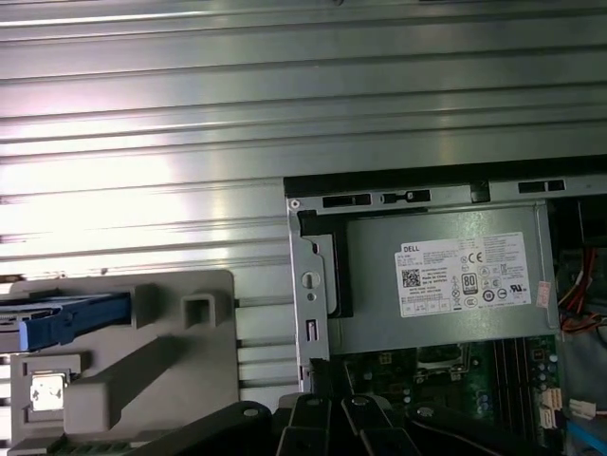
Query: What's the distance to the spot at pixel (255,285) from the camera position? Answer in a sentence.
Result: The spot at pixel (255,285) sits 373 millimeters from the camera.
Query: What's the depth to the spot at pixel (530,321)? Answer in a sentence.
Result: The spot at pixel (530,321) lies at roughly 217 millimeters from the camera.
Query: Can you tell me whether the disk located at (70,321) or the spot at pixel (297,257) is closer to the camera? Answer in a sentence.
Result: Between the disk located at (70,321) and the spot at pixel (297,257), the one that comes first in depth is the spot at pixel (297,257).
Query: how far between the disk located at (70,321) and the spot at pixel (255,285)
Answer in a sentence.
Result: The distance separating the disk located at (70,321) and the spot at pixel (255,285) is roughly 167 millimeters.
